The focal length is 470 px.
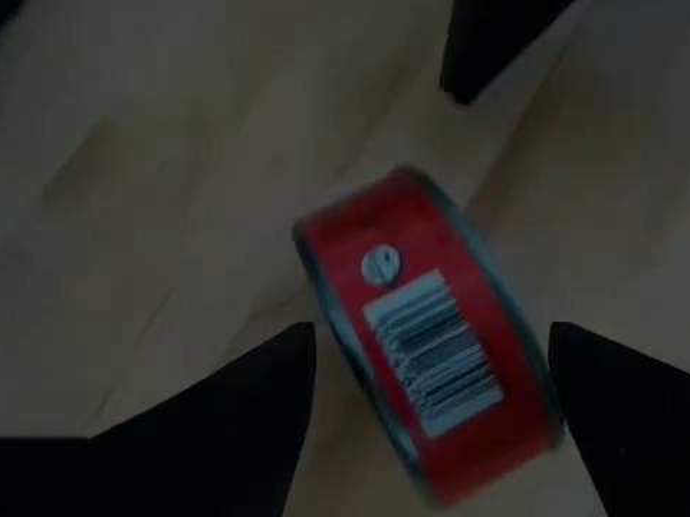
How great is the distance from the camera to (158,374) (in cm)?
17.2

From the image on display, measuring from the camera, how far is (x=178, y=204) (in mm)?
184

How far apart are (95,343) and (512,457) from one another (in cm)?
14.7

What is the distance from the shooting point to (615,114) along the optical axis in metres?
0.19

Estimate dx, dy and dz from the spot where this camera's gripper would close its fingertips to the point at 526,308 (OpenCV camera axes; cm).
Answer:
(4.8, 0.0, 6.3)

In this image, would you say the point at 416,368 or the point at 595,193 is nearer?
the point at 416,368

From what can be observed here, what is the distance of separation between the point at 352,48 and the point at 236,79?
50 mm

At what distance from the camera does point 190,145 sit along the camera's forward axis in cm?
18.9

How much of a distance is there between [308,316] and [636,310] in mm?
125

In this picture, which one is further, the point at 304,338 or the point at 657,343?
the point at 657,343

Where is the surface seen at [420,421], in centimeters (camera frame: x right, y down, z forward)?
(1.6, 3.4, 9.6)

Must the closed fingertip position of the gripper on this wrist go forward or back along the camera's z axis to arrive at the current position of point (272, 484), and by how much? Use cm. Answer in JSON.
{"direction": "back", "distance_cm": 2.8}

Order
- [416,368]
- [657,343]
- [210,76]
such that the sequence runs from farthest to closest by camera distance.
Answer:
[210,76] > [657,343] > [416,368]

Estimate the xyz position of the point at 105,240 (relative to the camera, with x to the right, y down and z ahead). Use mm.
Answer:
(-89, -7, 182)

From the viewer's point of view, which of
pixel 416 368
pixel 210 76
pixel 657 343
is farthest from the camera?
pixel 210 76

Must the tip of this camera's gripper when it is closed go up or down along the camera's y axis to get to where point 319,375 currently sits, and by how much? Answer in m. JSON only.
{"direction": "down", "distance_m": 0.023}

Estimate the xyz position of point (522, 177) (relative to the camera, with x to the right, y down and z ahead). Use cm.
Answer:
(7.1, -3.3, 18.1)

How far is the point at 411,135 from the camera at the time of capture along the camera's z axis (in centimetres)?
18.6

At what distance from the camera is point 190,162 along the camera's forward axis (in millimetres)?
187

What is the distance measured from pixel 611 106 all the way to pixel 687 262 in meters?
0.07

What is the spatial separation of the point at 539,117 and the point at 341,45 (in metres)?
0.09

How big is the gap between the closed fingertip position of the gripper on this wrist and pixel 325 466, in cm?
8.2

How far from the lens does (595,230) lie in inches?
6.93

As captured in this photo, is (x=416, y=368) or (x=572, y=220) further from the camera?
(x=572, y=220)

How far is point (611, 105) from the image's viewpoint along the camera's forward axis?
187 mm

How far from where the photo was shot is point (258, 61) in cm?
19.5
